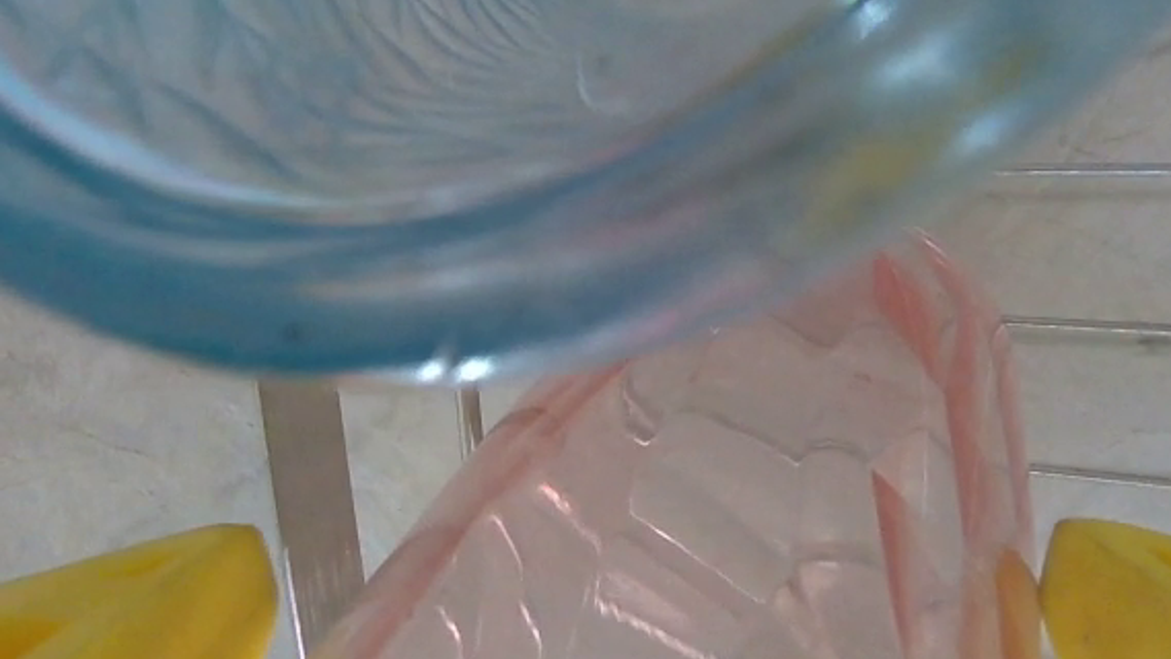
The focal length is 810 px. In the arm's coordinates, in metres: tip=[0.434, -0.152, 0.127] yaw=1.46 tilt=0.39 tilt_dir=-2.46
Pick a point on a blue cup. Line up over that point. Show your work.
Blue cup: at (515, 33)
Going straight down, the gripper lands at: (746, 383)
Gap right in the image ≈ -0.055 m
Gap up in the image ≈ 0.068 m
Image right, in the arm's axes = (cos(yaw), sin(yaw)) = (cos(1.46), sin(1.46)) = (0.111, 0.994)
Image up, in the arm's axes = (-sin(yaw), cos(yaw)) = (-0.994, 0.111)
Move = gap right * image right + gap up * image up = -0.055 * (0.111, 0.994) + 0.068 * (-0.994, 0.111) = (-0.074, -0.047) m
New position = tip + move = (0.434, -0.152) + (-0.074, -0.047) = (0.360, -0.199) m
Length of the move = sqrt((-0.074)^2 + (-0.047)^2) = 0.088 m
Lined up to begin with (within 0.02 m)? 0.088 >= 0.02, so no
